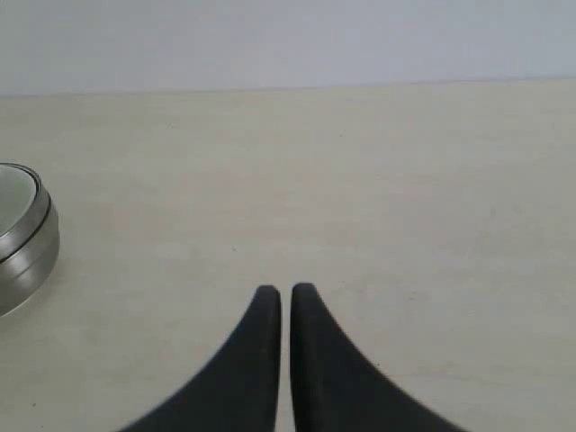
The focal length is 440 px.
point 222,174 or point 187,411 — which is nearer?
point 187,411

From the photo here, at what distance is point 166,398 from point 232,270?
11.3 cm

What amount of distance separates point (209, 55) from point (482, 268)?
48.5 cm

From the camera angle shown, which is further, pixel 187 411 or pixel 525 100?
pixel 525 100

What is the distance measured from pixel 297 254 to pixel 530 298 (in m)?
0.178

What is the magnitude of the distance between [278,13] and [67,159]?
33.4cm

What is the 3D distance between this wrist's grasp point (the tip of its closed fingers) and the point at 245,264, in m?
0.258

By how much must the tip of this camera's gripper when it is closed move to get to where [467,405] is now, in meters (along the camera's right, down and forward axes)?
(0.108, 0.092, 0.146)

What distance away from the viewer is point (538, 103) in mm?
575

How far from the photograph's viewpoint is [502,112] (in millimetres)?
564

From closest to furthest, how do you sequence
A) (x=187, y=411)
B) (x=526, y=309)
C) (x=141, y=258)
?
(x=187, y=411) → (x=526, y=309) → (x=141, y=258)

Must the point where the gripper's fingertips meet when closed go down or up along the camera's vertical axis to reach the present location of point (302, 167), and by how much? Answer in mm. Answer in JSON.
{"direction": "up", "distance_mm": 64}

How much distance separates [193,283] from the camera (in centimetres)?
36.1

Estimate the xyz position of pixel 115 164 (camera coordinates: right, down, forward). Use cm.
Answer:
(-20.2, -3.8, 52.5)

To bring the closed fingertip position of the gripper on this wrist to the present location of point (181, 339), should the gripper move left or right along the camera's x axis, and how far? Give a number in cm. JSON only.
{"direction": "left", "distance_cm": 7.5}

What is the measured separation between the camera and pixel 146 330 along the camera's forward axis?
327 millimetres

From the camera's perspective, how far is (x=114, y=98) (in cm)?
68.9

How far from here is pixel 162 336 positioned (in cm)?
32.2

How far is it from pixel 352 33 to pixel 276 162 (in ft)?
0.792

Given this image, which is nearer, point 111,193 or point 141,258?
point 141,258

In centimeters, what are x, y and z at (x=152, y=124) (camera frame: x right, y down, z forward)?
(-18.3, -9.8, 60.6)

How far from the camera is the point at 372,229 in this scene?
1.311ft

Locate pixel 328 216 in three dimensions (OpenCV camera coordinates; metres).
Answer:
(0.039, 0.019, 0.418)

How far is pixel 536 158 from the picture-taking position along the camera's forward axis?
1.546 feet

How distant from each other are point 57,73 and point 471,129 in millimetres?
612

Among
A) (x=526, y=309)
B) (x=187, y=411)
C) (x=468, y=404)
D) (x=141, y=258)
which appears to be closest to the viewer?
(x=187, y=411)

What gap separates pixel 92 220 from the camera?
1.446 ft
